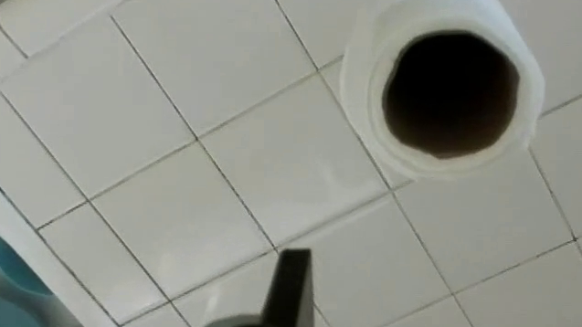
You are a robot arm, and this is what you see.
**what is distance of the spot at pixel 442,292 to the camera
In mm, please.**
It's about 565 mm away.

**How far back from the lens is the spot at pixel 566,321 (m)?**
Its depth is about 0.561 m.

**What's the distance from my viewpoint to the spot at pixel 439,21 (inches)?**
Somewhere near 8.2 in.

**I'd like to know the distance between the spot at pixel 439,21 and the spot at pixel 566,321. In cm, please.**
Roughly 44.4 cm.

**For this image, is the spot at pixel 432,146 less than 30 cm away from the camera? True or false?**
True.

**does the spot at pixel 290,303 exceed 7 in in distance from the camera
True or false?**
False.

